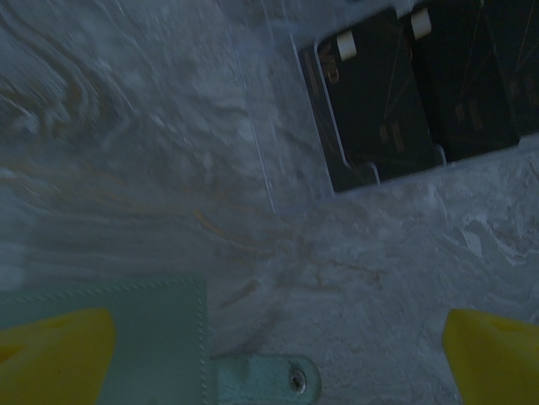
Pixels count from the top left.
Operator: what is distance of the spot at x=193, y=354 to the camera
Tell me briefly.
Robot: About 15.5 centimetres from the camera.
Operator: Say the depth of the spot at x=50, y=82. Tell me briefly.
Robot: I'd estimate 14.2 centimetres.
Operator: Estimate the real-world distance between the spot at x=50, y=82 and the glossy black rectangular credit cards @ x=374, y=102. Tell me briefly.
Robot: They're about 15.1 centimetres apart.
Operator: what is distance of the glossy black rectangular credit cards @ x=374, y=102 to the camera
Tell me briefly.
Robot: Approximately 16.9 centimetres.
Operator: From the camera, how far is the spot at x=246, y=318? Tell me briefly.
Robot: The spot at x=246, y=318 sits about 17.3 centimetres away.
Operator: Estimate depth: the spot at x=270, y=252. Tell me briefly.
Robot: Roughly 18.7 centimetres.
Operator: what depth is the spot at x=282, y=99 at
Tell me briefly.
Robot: Maybe 20.7 centimetres.
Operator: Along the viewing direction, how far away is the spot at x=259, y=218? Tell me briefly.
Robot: Roughly 18.6 centimetres from the viewpoint.
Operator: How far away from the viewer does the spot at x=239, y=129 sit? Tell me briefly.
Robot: Around 18.8 centimetres.
